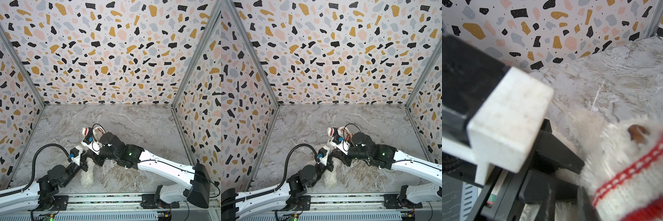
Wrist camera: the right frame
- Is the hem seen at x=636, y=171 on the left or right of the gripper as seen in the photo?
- Right.
